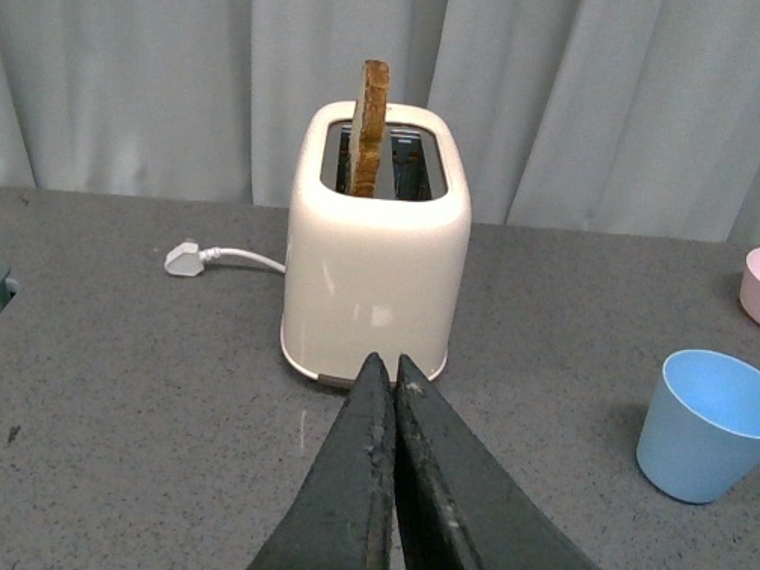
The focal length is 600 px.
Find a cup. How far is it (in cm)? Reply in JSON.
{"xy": [698, 457], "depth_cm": 38.0}
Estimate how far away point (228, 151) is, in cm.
71.0
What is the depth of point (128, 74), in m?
0.67
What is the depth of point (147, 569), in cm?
35.6
